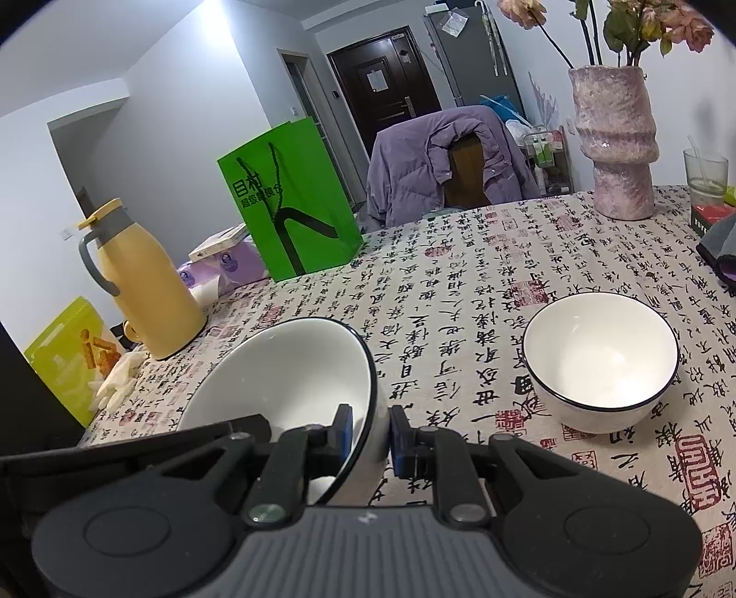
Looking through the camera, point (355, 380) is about 0.16 m away.
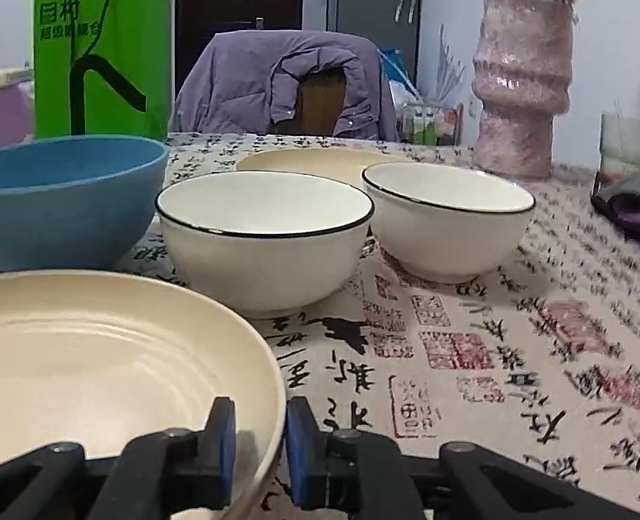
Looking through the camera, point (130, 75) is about 0.64 m away.
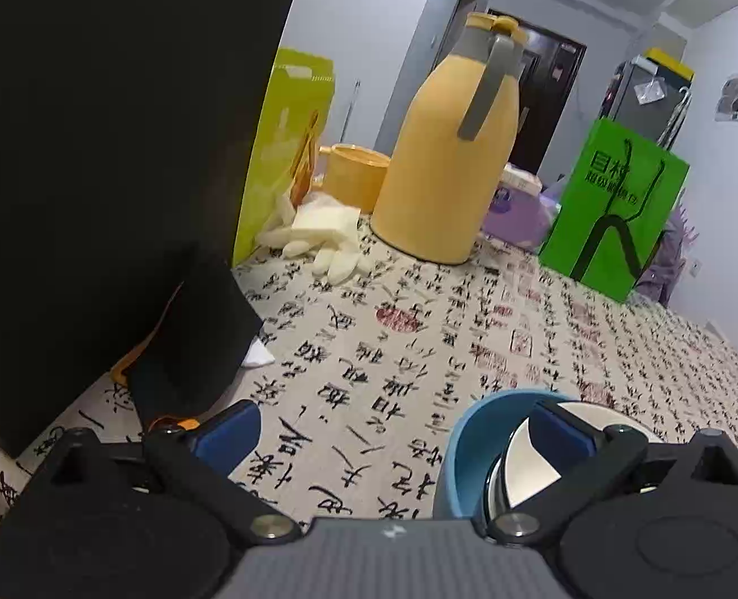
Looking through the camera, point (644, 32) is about 2.89 m away.
